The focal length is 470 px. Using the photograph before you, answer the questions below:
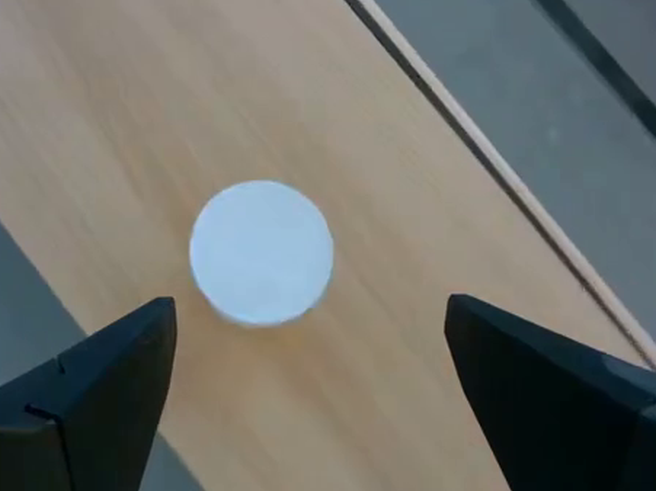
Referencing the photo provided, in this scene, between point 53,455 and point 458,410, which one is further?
point 458,410

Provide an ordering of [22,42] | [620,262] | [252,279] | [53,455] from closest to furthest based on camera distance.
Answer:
[53,455] < [252,279] < [22,42] < [620,262]

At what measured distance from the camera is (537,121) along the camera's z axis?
128.6 cm

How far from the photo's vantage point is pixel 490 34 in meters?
1.302

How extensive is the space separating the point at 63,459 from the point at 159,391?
0.111 feet

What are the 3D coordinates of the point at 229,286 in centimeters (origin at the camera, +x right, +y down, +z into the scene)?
(-3.0, 1.2, 14.0)

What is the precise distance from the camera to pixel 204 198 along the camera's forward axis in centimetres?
20.8

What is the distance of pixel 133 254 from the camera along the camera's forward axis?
7.78 inches

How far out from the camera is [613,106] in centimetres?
134.6

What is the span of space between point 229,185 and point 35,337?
124 millimetres

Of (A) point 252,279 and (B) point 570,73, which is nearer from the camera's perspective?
(A) point 252,279

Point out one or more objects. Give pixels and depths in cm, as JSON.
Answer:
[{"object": "board", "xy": [34, 128], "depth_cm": 19.6}, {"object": "white cap", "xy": [261, 254], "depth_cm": 14.3}]

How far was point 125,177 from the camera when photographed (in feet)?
0.662

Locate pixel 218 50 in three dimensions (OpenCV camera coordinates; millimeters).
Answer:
(-52, -93, 220)

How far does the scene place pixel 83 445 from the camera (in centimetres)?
6.2

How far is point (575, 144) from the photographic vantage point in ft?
4.261

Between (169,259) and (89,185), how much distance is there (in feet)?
0.157

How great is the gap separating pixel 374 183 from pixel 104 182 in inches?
4.84
